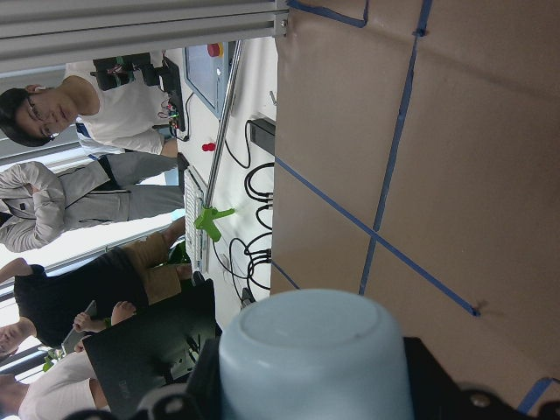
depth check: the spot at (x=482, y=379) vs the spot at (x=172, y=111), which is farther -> the spot at (x=172, y=111)
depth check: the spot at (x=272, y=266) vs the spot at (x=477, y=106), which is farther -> the spot at (x=272, y=266)
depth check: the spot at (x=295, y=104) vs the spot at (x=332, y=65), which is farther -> the spot at (x=295, y=104)
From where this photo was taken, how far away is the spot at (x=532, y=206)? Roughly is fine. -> ~14 inches
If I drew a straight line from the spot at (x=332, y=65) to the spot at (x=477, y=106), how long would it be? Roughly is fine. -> ~8 inches
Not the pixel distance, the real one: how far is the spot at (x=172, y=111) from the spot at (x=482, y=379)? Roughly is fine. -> ~42 inches
